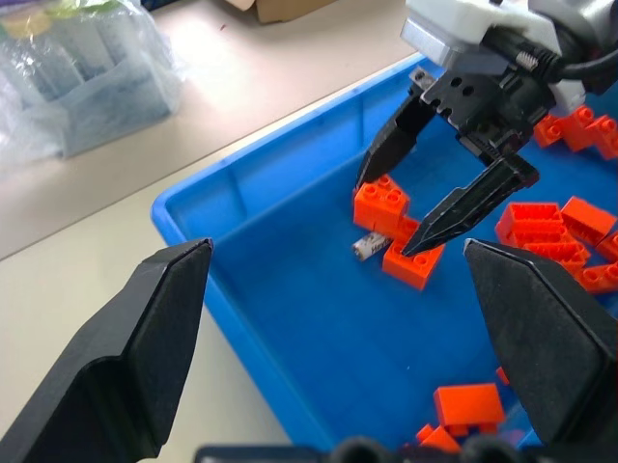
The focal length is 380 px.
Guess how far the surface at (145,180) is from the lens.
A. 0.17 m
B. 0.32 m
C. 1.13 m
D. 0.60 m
B. 0.32 m
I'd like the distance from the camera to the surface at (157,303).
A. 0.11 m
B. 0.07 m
B. 0.07 m
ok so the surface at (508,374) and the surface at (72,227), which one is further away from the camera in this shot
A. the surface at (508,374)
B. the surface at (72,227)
B. the surface at (72,227)
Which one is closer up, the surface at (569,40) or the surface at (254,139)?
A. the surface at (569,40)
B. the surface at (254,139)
A. the surface at (569,40)
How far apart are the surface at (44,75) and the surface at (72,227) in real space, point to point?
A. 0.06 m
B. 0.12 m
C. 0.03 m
B. 0.12 m
